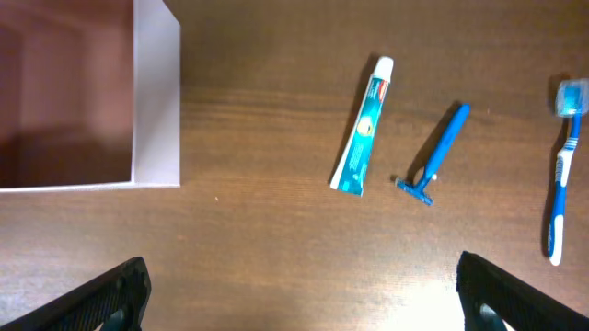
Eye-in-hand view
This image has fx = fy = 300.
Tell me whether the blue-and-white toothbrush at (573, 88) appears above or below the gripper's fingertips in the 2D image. above
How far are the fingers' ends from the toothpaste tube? 0.227 meters
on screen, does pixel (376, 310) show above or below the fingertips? below
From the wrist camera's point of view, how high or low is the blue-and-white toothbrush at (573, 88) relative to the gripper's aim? up: 0.015 meters
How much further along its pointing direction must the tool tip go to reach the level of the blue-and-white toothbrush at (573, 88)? 0.244 meters
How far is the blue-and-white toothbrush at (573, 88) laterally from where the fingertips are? right: 0.292 meters
